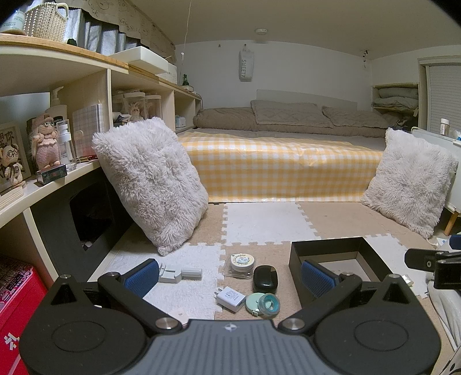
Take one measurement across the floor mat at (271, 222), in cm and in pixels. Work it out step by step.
Physical size ≈ 29.0 cm
Endpoints: (224, 224), (310, 222)
Size in pixels = √((310 - 224)² + (224 - 222)²) = 86 px
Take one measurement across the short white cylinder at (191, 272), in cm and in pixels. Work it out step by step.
Physical size ≈ 4.9 cm
Endpoints: (180, 272), (202, 273)
Size in pixels = √((202 - 180)² + (273 - 272)²) = 22 px
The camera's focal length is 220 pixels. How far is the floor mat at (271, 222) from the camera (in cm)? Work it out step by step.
Depth = focal length · physical size / size in pixels = 220 · 29.0 / 86 = 74.2 cm
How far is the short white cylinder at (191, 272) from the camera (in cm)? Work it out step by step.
Depth = focal length · physical size / size in pixels = 220 · 4.9 / 22 = 49.0 cm
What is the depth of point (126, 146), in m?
0.456
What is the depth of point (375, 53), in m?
1.406
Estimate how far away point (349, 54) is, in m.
1.666
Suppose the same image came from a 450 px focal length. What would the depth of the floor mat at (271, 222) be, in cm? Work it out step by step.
Depth = focal length · physical size / size in pixels = 450 · 29.0 / 86 = 151.7 cm
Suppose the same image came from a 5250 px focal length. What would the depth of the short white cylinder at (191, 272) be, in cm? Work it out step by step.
Depth = focal length · physical size / size in pixels = 5250 · 4.9 / 22 = 1169.3 cm
